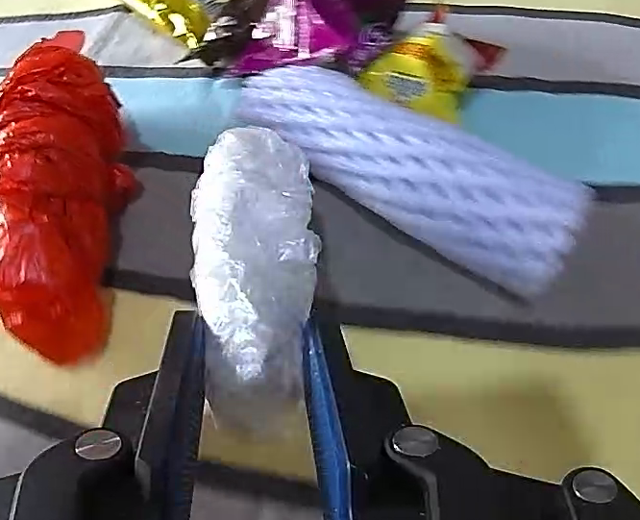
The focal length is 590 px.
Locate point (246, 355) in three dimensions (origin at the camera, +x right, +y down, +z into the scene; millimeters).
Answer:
(-14, 19, 116)

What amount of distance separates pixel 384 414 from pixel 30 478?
0.178ft

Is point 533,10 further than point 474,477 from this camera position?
Yes

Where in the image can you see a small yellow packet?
(421, 77)

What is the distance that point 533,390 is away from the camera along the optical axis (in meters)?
0.145

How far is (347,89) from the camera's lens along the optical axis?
172mm

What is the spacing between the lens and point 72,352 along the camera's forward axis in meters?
0.155

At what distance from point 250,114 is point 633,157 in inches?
5.23

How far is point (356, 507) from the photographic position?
7.6cm

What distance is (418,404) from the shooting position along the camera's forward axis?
14.7 centimetres

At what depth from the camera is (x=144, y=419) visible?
87mm

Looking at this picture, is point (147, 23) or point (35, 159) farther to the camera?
point (147, 23)

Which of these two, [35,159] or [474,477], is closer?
[474,477]

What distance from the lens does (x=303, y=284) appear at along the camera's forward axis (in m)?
0.123

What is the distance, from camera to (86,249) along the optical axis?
160 millimetres

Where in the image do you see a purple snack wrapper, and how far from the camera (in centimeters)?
[320, 14], 19.3 centimeters

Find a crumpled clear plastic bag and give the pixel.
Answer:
[253, 231]

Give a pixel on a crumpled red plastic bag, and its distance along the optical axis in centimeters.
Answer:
[51, 173], 15.7 centimeters

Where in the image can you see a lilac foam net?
(426, 163)

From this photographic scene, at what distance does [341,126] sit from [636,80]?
0.130 metres

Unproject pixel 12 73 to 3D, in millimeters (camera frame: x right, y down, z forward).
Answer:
(-102, -61, 171)

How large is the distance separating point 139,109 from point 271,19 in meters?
0.065
